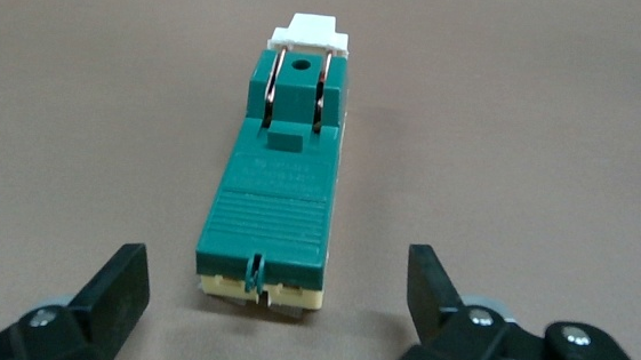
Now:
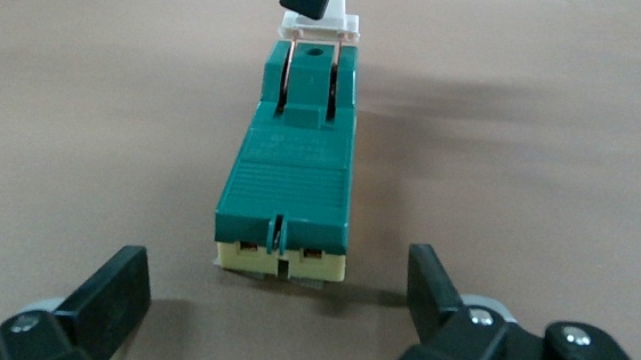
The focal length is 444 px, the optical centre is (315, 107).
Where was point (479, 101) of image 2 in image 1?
[473, 100]
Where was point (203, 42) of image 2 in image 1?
[196, 25]
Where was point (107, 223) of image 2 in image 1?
[97, 240]
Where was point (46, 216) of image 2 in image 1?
[38, 231]
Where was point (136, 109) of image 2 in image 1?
[126, 106]
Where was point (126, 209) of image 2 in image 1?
[115, 224]
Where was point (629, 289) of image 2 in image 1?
[596, 321]
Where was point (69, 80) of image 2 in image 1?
[59, 71]
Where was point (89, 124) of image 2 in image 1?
[80, 124]
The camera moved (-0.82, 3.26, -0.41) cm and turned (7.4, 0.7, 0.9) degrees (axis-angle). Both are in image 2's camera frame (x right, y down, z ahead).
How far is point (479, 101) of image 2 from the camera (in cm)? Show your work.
In image 1: (473, 100)
Lens distortion: small
Without the rotation = (473, 100) rotated by (-7.4, -0.7, -0.9) degrees = (468, 155)
Shift in y = 155 - 101 = 54 px
Pixels from centre = 155 - 107 = 48 px
Depth = (focal length * move down - pixels from centre * move ahead) / shift = (444 * 3.26 - 48 * (-0.41)) / 54 = (1447.44 - (-19.68)) / 54 = 1467.12 / 54 = 27.2 cm
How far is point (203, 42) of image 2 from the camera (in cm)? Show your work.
In image 1: (196, 25)
Lens distortion: small
Without the rotation = (196, 25) rotated by (-7.4, -0.7, -0.9) degrees = (191, 85)
Shift in y = 85 - 42 = 43 px
Pixels from centre = 85 - 107 = -22 px
Depth = (focal length * move down - pixels from centre * move ahead) / shift = (444 * 3.26 - (-22) * (-0.41)) / 43 = (1447.44 - 9.02) / 43 = 1438.42 / 43 = 33.5 cm
